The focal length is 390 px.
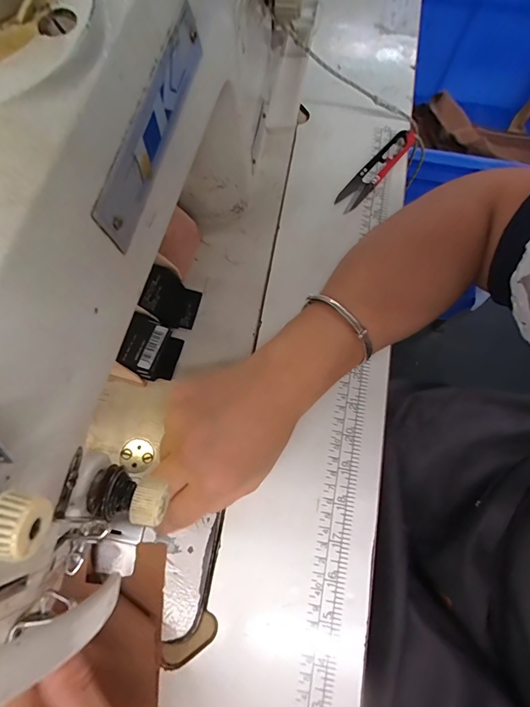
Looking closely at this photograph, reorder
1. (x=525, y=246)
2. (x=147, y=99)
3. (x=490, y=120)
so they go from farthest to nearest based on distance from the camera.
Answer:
(x=490, y=120)
(x=525, y=246)
(x=147, y=99)

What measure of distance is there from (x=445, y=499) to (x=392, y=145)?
1.256 ft

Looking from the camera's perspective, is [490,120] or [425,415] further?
[490,120]

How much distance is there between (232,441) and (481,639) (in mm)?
314

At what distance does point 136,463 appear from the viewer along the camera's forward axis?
0.293 metres

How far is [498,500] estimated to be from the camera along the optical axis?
1.255 feet

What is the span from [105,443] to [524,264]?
32.0 centimetres

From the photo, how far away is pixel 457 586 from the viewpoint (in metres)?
0.372

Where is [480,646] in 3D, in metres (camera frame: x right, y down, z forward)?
(0.190, 0.259, 0.340)

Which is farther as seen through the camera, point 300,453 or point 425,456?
point 425,456

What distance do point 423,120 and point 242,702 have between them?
28.41 inches

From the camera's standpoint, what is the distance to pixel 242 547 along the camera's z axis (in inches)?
10.93

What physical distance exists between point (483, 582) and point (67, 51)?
0.477 metres

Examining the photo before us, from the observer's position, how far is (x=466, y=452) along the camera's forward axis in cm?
44.1

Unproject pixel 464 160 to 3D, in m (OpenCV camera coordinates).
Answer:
(0.240, -0.232, 0.464)

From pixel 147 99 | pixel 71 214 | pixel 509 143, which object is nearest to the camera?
pixel 71 214

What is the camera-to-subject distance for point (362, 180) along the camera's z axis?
364mm

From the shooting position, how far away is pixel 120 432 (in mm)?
301

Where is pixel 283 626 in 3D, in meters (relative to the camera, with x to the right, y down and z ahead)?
(0.013, 0.187, 0.264)

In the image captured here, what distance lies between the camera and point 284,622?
26.5 cm

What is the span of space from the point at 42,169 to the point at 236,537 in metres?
0.255

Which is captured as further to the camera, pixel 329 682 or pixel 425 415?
pixel 425 415

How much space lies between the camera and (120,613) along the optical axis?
0.838ft
